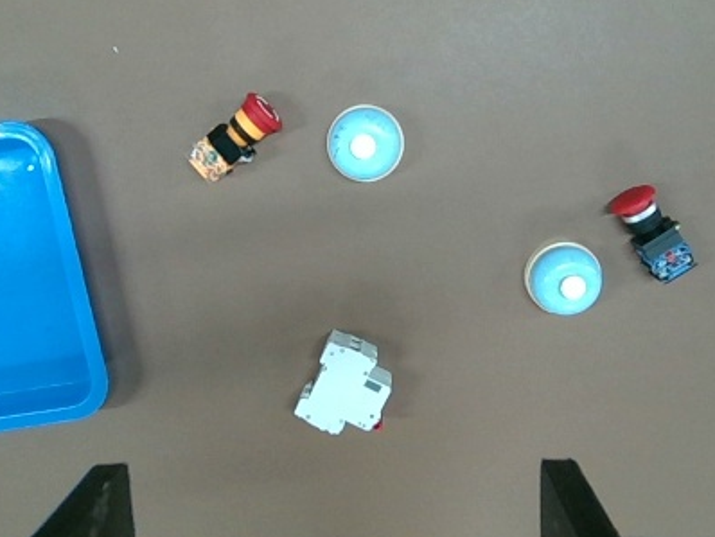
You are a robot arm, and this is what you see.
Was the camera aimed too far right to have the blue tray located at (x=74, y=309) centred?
yes
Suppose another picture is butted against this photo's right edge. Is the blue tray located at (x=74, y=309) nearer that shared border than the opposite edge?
no
